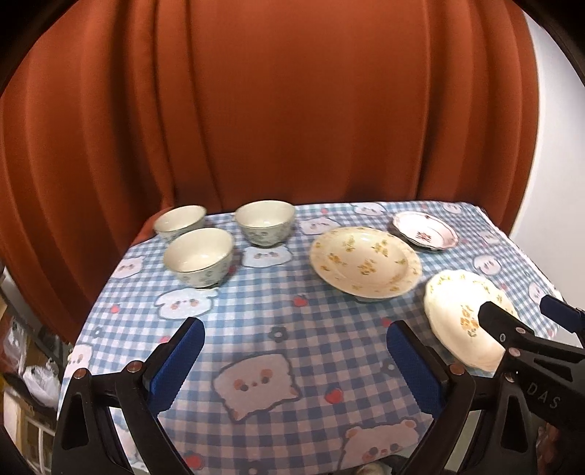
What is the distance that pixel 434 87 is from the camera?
1.399ft

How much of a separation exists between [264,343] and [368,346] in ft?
0.471

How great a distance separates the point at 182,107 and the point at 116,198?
0.307m

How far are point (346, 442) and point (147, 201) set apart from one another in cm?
74.1

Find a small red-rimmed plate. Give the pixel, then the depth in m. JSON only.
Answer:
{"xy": [425, 236], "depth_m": 0.495}

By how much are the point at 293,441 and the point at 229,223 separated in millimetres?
498

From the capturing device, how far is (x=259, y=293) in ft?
1.199

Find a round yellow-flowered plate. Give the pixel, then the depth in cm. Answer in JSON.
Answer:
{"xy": [366, 261], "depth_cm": 41.8}

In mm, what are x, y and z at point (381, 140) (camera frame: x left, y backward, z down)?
(-235, -522, -313)

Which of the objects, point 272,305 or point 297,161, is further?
point 297,161

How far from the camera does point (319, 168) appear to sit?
566mm

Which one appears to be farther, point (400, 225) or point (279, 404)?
point (400, 225)

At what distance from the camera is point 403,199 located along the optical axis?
64.8cm

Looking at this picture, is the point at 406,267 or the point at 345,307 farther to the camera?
the point at 406,267

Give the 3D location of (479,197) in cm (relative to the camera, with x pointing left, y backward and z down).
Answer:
(-72.3, -63.9, -23.0)

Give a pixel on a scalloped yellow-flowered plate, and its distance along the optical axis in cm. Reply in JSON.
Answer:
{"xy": [459, 314], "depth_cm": 29.8}

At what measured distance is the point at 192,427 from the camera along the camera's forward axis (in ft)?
0.607

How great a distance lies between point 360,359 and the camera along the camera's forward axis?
0.869ft

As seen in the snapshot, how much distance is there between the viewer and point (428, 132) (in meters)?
0.534

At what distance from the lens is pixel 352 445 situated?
0.174m

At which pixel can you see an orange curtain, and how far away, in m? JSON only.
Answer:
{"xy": [293, 110], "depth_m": 0.452}
